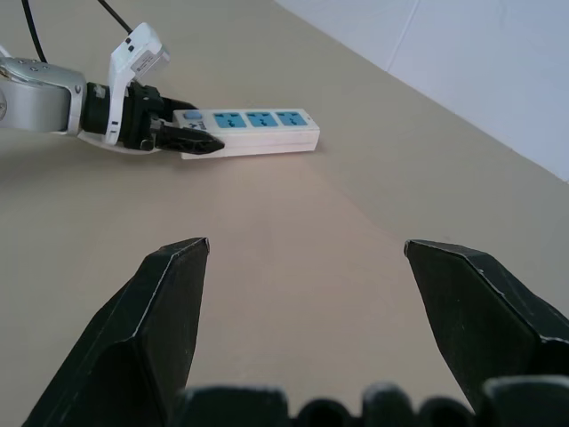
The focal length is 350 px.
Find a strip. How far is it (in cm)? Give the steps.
Position in the image: (258, 129)
Opposite edges: (247, 109), (249, 155)
Size in pixels = √((249 − 247)² + (155 − 109)²) = 46 px
Physical size ≈ 5.9 cm
Distance from the camera = focal length × physical size ÷ size in pixels = 350 × 5.9 ÷ 46 = 44.9 cm
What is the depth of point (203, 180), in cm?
39.1
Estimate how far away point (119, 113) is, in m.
0.33
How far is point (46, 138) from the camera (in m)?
0.37
